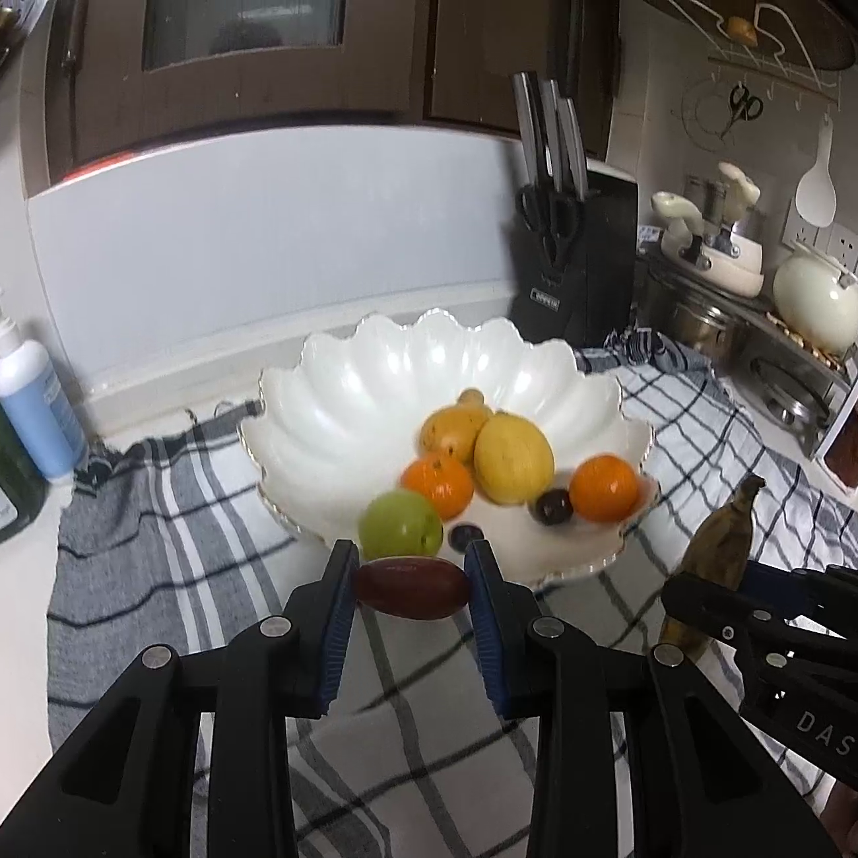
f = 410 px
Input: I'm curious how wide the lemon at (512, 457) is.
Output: 5.5 centimetres.
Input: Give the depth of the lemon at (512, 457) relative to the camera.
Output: 25.4 centimetres.
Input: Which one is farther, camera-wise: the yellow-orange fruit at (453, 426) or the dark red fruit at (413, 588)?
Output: The yellow-orange fruit.
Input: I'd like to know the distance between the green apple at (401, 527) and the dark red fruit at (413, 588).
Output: 10.3 centimetres.
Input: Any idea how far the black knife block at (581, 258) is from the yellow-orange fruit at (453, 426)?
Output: 25.3 centimetres.
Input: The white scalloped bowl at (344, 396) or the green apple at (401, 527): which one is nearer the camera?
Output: The green apple.
